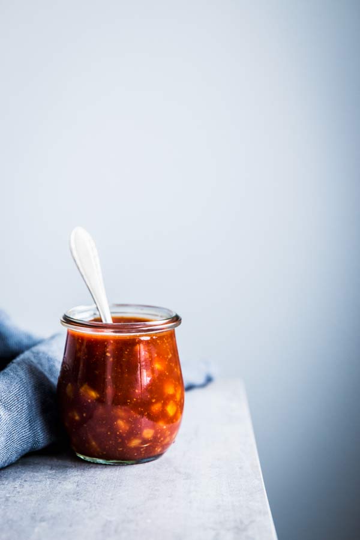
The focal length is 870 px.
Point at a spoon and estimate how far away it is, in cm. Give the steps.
Location: (89, 269)
Edge pixels: (76, 227), (107, 321)
Span in the image = sqrt((107 - 76)**2 + (321 - 227)**2) = 99 px
Physical span ~ 5.6 cm
Distance = focal length * physical span / span in the image = 870 * 5.6 / 99 = 49.2 cm
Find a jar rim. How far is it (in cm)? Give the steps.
Location: (122, 327)
Edge pixels: (60, 319), (180, 319)
Span in the image = 180 - 60 = 120 px
Physical span ~ 6.9 cm
Distance = focal length * physical span / span in the image = 870 * 6.9 / 120 = 50.0 cm
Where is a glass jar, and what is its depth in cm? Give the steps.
Location: (121, 383)
Edge pixels: (120, 462), (121, 304)
Span in the image = sqrt((121 - 120)**2 + (462 - 304)**2) = 158 px
Physical span ~ 8.8 cm
Distance = focal length * physical span / span in the image = 870 * 8.8 / 158 = 48.5 cm
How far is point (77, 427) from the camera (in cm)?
48.3
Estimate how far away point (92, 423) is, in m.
0.48
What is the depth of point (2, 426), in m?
0.48
